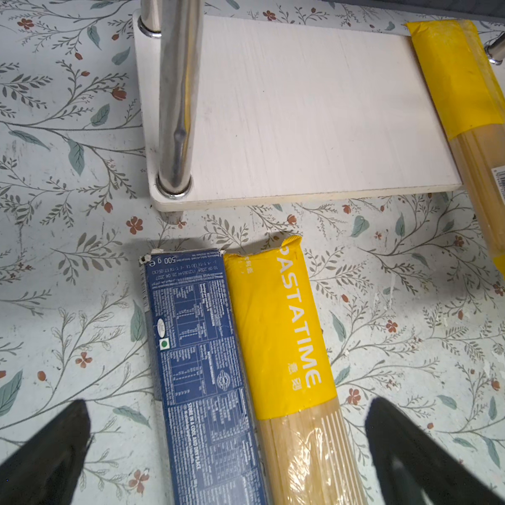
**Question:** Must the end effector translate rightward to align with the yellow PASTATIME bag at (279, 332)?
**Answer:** yep

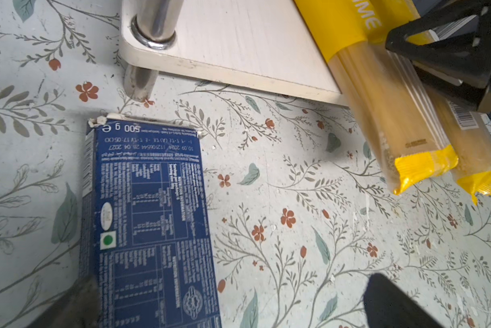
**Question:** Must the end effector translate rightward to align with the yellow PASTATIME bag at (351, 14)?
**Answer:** yep

